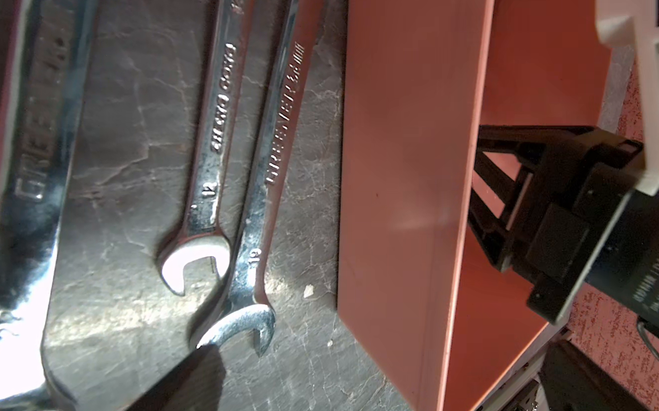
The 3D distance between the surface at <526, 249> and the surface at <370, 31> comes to 0.120 meters.
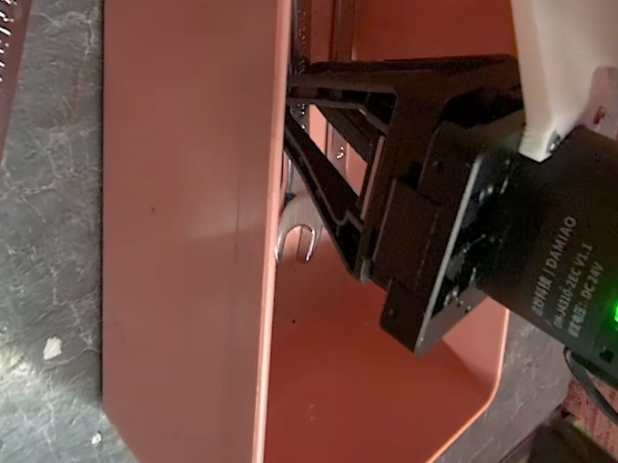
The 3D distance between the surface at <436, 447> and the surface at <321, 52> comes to 0.157 meters.
